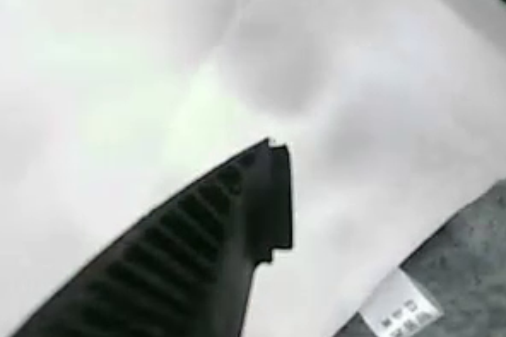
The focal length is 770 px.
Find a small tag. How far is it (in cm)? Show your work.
Location: (400, 313)
Endpoints: (376, 289), (418, 331)
Size in the image = sqrt((418 - 376)^2 + (331 - 289)^2) = 59 px
Actual size ≈ 1.3 cm
Distance from the camera = focal length * actual size / size in the image = 770 * 1.3 / 59 = 17.0 cm
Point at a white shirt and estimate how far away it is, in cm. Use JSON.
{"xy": [117, 7], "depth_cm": 14.4}
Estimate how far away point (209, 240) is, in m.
0.105
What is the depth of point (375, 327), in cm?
16.3
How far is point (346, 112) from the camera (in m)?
0.139
